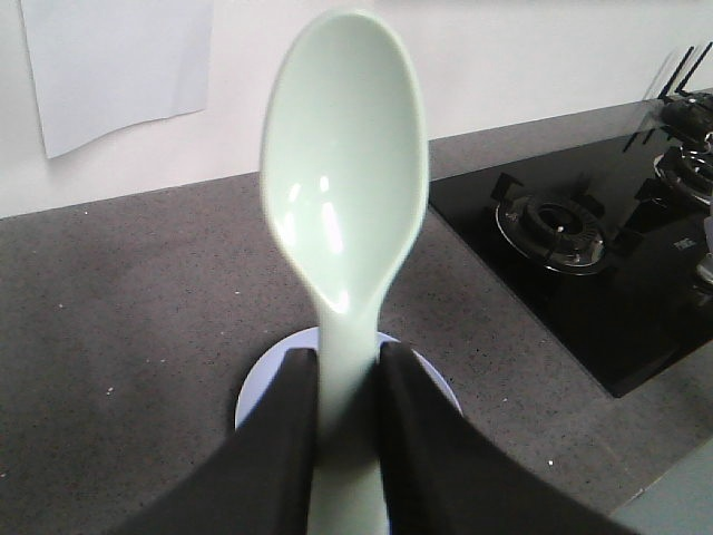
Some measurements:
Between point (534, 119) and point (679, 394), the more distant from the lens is point (534, 119).
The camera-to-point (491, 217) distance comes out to 82.1 cm.
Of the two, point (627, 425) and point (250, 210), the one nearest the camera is point (627, 425).
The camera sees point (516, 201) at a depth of 83.4 cm.
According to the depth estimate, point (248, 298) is 62.4 cm from the camera.
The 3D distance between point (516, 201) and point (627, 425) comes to 34.9 cm.
